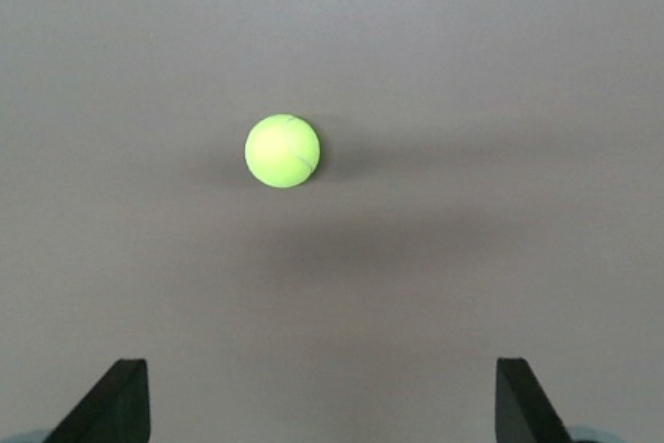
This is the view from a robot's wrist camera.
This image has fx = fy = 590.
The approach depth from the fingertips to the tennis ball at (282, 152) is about 34.3 cm.
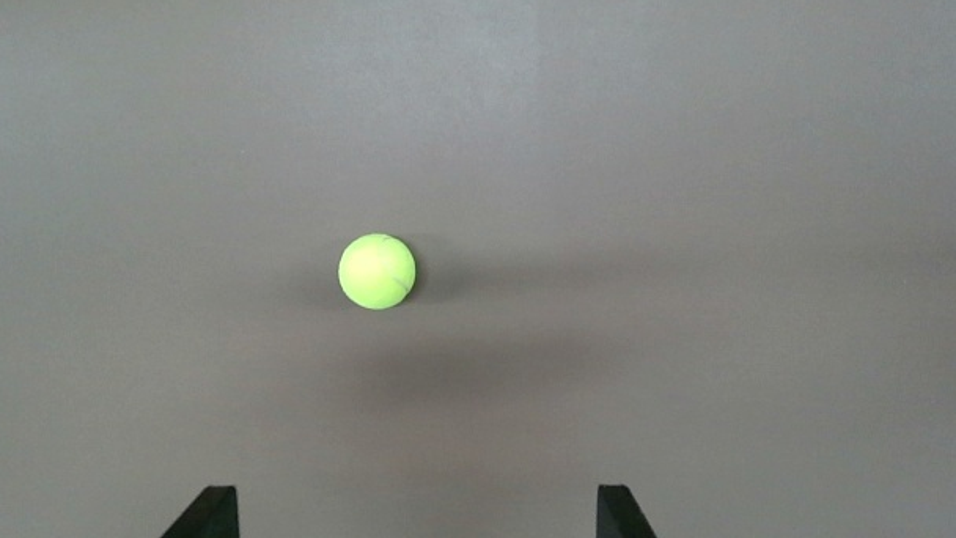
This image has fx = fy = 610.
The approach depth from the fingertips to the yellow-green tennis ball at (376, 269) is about 34.4 cm.
